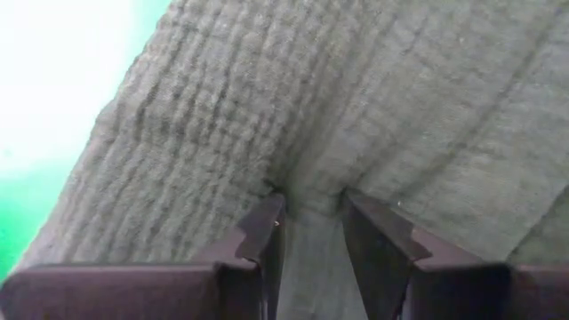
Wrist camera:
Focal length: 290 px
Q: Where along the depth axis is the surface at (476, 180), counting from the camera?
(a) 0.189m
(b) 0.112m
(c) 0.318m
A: b
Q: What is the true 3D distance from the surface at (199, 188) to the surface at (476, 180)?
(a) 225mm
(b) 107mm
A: b
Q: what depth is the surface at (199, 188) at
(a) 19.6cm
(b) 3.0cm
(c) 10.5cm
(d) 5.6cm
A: c
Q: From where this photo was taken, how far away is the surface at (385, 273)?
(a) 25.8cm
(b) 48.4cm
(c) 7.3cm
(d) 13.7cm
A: c
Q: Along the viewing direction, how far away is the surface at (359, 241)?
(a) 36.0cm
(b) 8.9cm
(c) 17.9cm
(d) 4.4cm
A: b
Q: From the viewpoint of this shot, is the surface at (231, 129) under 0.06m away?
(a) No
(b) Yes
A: a
